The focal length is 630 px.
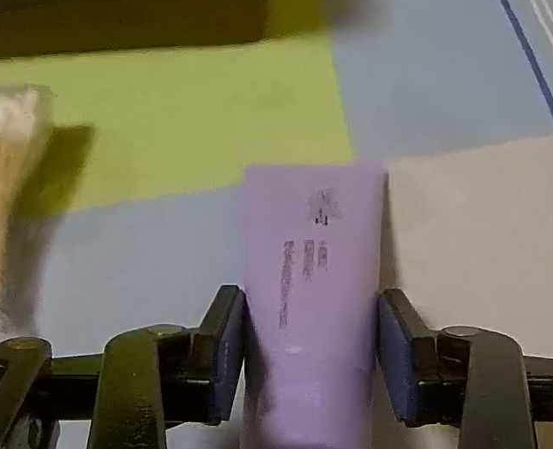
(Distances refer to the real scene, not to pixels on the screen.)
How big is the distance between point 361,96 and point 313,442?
0.137 meters

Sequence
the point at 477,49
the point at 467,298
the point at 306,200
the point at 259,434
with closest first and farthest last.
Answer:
the point at 259,434 < the point at 306,200 < the point at 467,298 < the point at 477,49

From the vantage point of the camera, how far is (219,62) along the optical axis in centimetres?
24.0

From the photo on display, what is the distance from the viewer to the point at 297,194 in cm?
15.2

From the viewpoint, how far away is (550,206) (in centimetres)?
19.7

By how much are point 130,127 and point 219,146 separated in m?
0.036

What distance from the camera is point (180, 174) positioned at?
219 mm

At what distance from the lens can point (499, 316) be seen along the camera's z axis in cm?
18.3

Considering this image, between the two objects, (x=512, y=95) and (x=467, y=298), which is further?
(x=512, y=95)

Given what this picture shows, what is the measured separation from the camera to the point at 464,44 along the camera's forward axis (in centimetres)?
23.1

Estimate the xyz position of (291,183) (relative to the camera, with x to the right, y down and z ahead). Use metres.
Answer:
(0.004, -0.010, 0.154)

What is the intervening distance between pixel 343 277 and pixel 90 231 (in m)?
0.107

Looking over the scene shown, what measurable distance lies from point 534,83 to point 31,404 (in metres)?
0.204

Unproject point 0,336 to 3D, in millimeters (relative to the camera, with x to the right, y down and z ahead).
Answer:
(-89, 38, 192)

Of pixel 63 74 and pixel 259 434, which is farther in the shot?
pixel 63 74

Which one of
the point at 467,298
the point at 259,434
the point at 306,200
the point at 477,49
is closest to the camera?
the point at 259,434

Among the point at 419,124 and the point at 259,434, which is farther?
the point at 419,124

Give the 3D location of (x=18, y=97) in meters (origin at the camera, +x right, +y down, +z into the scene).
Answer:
(-0.090, -0.042, 0.207)

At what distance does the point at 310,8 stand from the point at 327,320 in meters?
0.156

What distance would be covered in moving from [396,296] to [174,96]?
0.137 meters

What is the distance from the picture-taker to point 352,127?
0.220 metres

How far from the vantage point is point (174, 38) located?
0.240 metres

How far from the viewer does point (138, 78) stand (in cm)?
24.2
